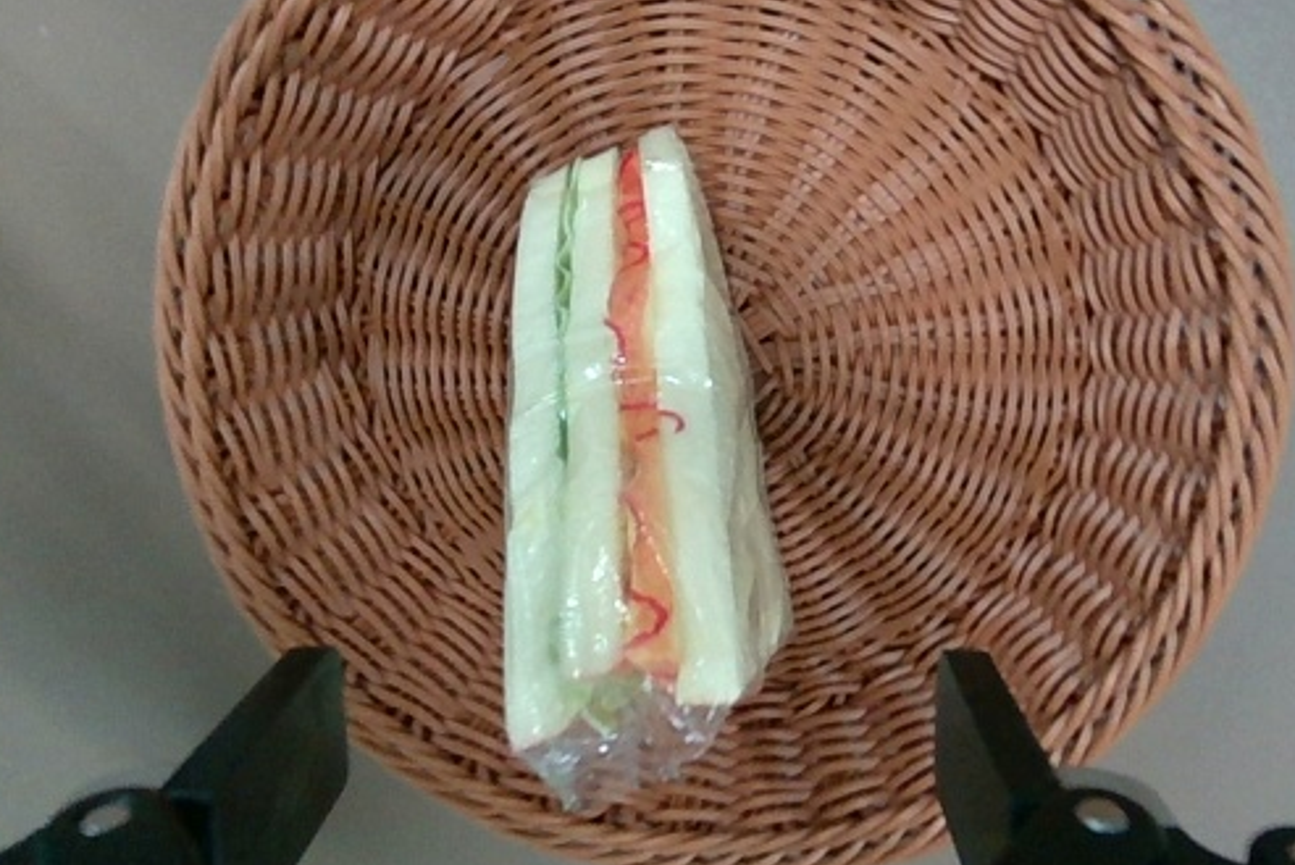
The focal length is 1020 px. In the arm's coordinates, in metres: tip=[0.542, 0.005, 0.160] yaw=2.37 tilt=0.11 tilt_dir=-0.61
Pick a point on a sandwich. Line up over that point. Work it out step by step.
Sandwich: pixel (626, 458)
Where the gripper would land: (689, 551)
Offset right in the image: about -0.016 m
Offset up in the image: about 0.015 m
Image right, in the arm's axes = (cos(yaw), sin(yaw)) = (cos(2.37), sin(2.37)) = (-0.717, 0.697)
Image up, in the arm's axes = (-sin(yaw), cos(yaw)) = (-0.697, -0.717)
Move = offset right * image right + offset up * image up = -0.016 * (-0.717, 0.697) + 0.015 * (-0.697, -0.717) = (0.001, -0.022) m
Target = tip + move = (0.542, 0.005) + (0.001, -0.022) = (0.543, -0.017) m
Length of the move = sqrt(0.001^2 + (-0.022)^2) = 0.022 m
Lined up to begin with (within 0.02 m)? 0.022 >= 0.02, so no
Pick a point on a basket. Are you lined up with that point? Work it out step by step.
Basket: pixel (1031, 222)
Where the gripper would land: (689, 551)
Offset right in the image: about 0.084 m
Offset up in the image: about 0.060 m
Image right, in the arm's axes = (cos(yaw), sin(yaw)) = (cos(2.37), sin(2.37)) = (-0.717, 0.697)
Image up, in the arm's axes = (-sin(yaw), cos(yaw)) = (-0.697, -0.717)
Move = offset right * image right + offset up * image up = 0.084 * (-0.717, 0.697) + 0.060 * (-0.697, -0.717) = (-0.102, 0.016) m
Target = tip + move = (0.542, 0.005) + (-0.102, 0.016) = (0.440, 0.021) m
Length of the move = sqrt((-0.102)^2 + 0.016^2) = 0.103 m
Lined up (within 0.02 m)? 0.103 >= 0.02, so no
